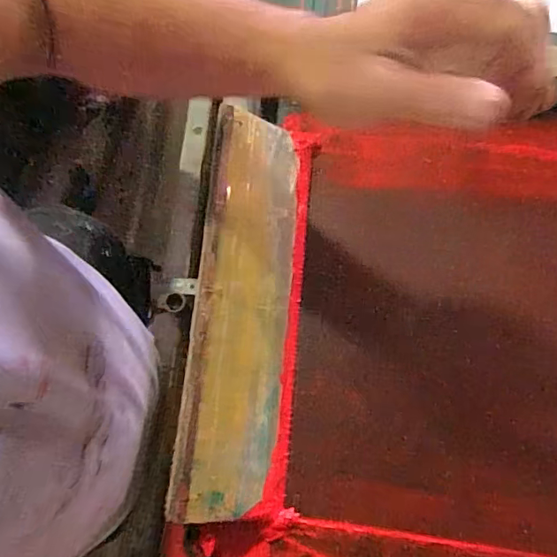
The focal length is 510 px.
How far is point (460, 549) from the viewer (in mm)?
472

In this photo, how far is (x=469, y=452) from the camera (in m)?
0.52

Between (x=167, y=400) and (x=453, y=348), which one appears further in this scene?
(x=453, y=348)

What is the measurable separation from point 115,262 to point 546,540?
551 millimetres

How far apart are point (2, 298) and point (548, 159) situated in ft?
1.84

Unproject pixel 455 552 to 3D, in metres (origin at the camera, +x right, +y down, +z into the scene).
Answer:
(0.165, 0.255, 0.471)

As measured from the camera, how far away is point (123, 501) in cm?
47.2

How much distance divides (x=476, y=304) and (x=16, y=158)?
0.54 metres

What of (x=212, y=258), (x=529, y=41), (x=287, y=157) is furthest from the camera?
(x=287, y=157)

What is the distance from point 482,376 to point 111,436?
0.38 metres

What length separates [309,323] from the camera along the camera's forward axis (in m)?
0.55

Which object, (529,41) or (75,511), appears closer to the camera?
(529,41)

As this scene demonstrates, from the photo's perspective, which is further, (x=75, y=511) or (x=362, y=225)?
(x=362, y=225)

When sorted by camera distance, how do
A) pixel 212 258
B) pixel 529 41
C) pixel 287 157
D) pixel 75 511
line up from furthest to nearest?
1. pixel 287 157
2. pixel 212 258
3. pixel 75 511
4. pixel 529 41

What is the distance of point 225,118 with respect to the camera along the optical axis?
497 mm

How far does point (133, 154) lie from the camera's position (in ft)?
1.90

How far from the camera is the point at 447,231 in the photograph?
22.51 inches

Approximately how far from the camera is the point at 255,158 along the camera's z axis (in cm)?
51.3

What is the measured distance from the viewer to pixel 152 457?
49.0 centimetres

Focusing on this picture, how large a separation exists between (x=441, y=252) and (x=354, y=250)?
0.10m

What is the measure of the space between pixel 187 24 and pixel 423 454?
0.44 m

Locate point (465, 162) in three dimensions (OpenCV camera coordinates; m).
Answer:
(0.210, -0.131, 0.569)

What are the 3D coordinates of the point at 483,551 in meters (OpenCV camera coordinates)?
(0.190, 0.253, 0.470)
